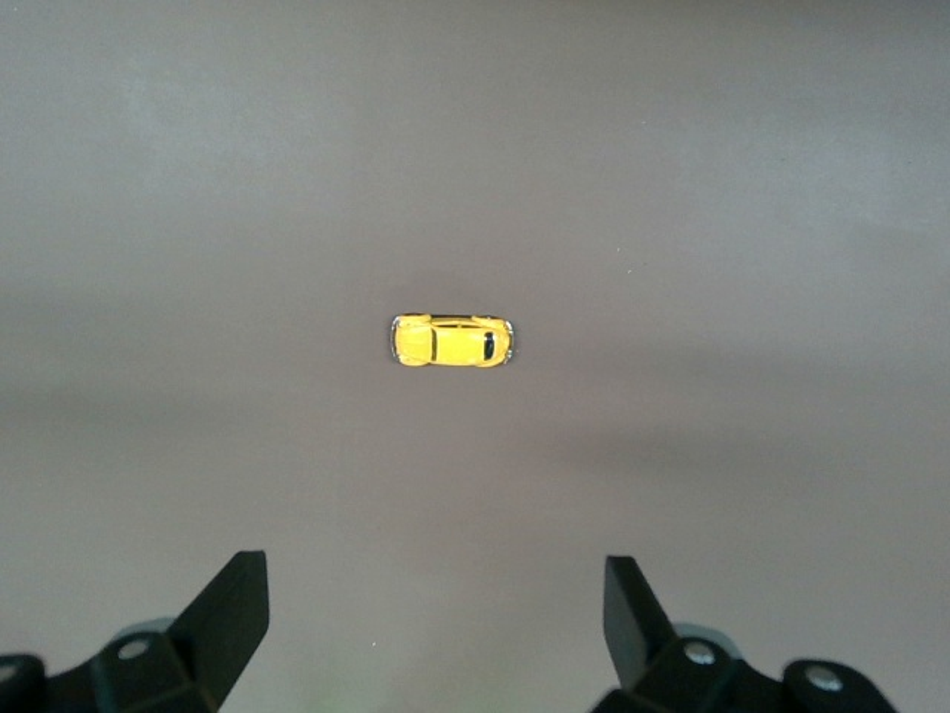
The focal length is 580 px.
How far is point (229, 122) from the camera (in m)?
0.504
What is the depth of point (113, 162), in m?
0.511
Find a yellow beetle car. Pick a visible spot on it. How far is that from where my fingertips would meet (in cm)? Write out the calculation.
Where the fingertips would meet: pixel (440, 568), depth ≈ 16.4 cm
Yellow beetle car: pixel (447, 340), depth ≈ 51.0 cm
Ahead = object depth - fingertip depth = 51.0 - 16.4 = 34.6 cm
Right of the fingertips ≈ -1.7 cm
Down from the fingertips ≈ -7.6 cm
Distance = sqrt(ahead^2 + right^2 + down^2) = sqrt(34.6^2 + (-1.7)^2 + (-7.6)^2) = 35.5 cm
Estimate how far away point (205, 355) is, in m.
0.552
